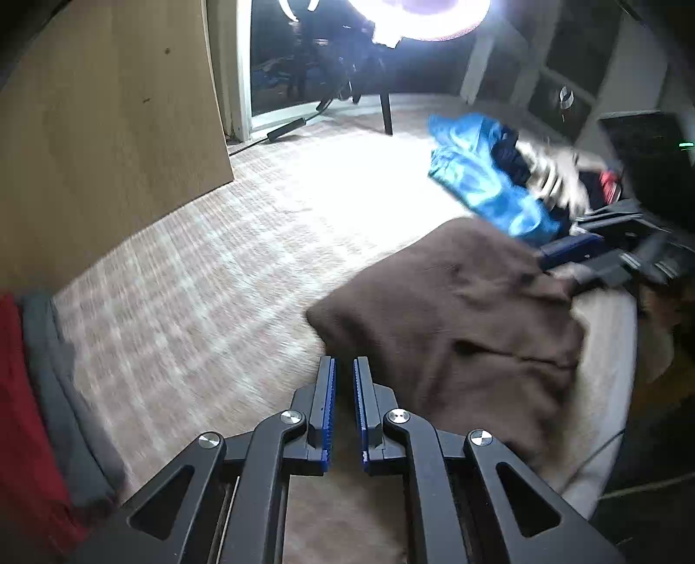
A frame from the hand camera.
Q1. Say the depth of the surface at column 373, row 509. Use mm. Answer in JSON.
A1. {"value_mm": 142}

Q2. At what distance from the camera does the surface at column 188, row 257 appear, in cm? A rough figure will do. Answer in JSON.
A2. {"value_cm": 24}

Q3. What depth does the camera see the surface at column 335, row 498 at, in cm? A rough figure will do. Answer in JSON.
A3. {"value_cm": 15}

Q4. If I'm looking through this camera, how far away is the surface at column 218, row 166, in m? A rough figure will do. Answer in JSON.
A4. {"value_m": 0.30}

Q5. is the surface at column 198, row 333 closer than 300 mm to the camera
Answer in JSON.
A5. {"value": true}

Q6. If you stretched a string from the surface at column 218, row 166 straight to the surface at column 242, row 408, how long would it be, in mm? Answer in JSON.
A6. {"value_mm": 297}

